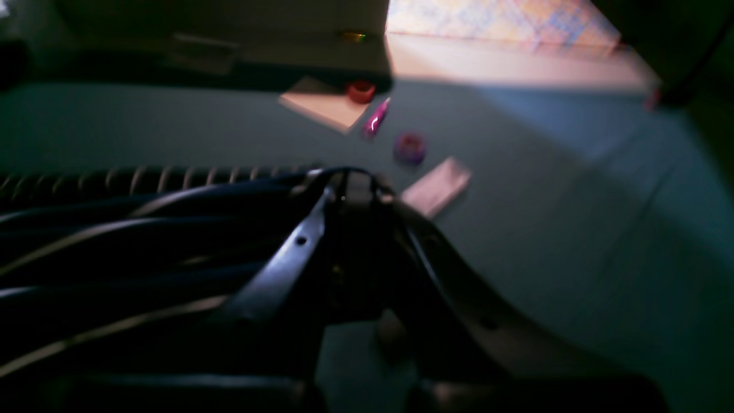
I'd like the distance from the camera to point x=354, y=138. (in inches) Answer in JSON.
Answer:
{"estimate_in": 19.1}
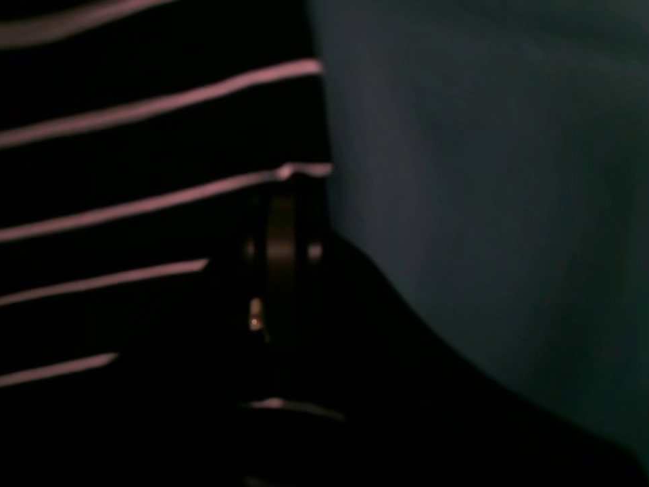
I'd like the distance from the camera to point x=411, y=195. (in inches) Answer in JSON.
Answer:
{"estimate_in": 4.8}
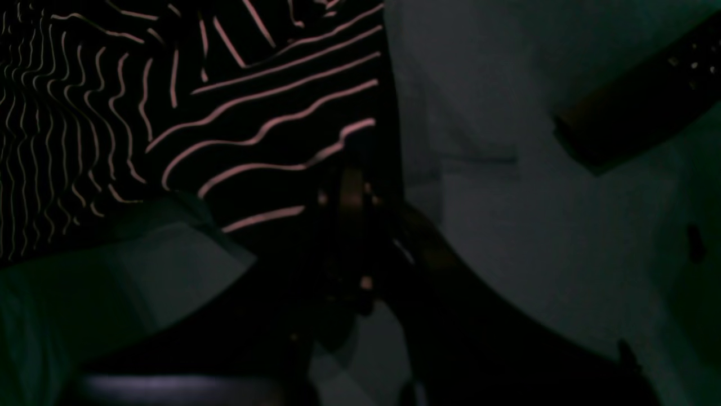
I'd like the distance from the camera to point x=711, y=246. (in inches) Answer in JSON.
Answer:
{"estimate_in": 6.7}
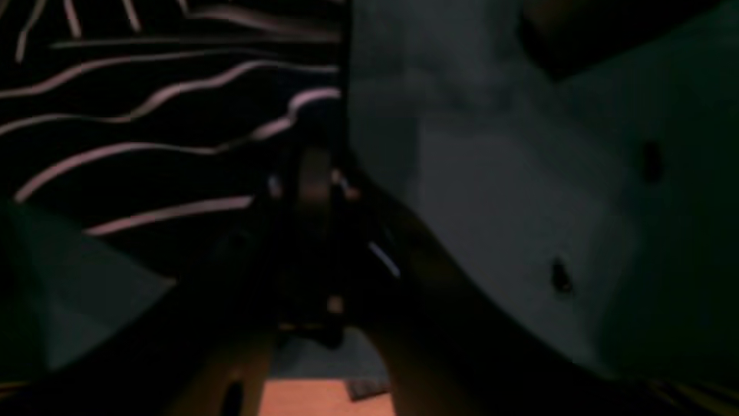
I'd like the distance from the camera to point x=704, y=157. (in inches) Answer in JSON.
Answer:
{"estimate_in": 9.2}
